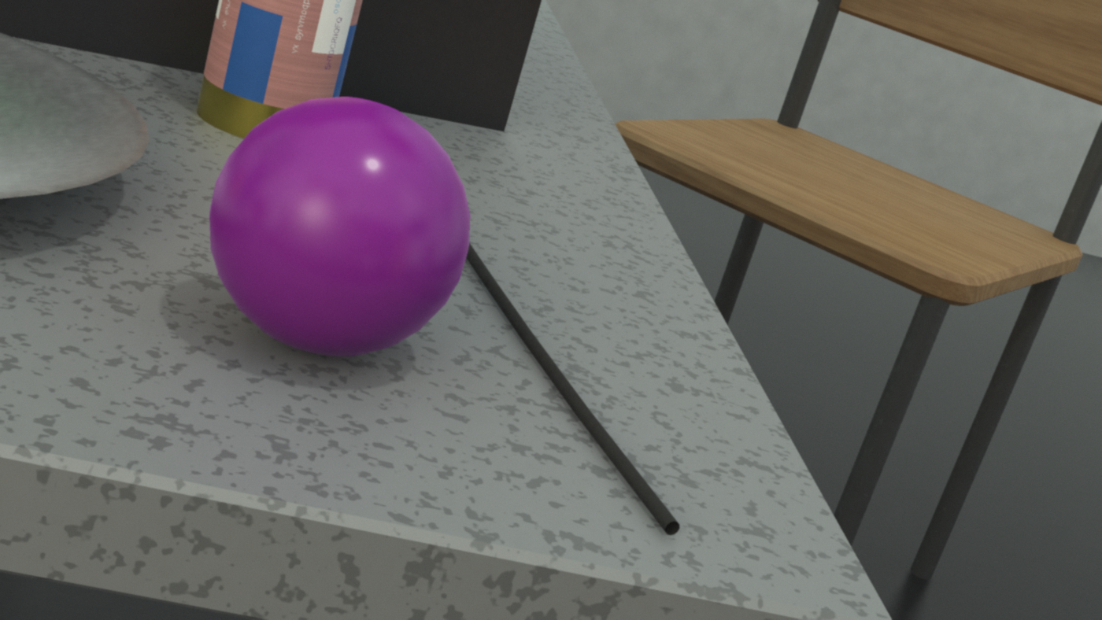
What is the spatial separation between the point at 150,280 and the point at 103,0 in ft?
0.789

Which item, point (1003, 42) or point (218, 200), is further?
point (1003, 42)

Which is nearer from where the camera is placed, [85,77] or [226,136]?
[85,77]

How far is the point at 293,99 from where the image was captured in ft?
1.776

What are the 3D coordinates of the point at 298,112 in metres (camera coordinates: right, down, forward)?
(-0.062, -0.049, 0.357)

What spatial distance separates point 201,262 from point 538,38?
1.862 ft

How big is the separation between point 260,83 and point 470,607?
281 millimetres

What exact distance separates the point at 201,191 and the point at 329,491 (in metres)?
0.190

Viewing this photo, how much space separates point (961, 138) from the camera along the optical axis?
3909 millimetres

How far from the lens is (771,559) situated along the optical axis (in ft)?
1.129

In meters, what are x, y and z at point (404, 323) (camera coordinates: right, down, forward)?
(-0.037, 0.003, 0.361)

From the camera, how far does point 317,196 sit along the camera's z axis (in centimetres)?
34.2

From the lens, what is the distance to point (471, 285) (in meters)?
0.464

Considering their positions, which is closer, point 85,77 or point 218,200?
point 218,200

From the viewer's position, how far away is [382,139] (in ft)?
1.152

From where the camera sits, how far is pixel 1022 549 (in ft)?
6.543

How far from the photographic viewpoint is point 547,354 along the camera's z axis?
416mm

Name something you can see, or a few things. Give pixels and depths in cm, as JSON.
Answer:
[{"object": "ball", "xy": [339, 226], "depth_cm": 34.1}]
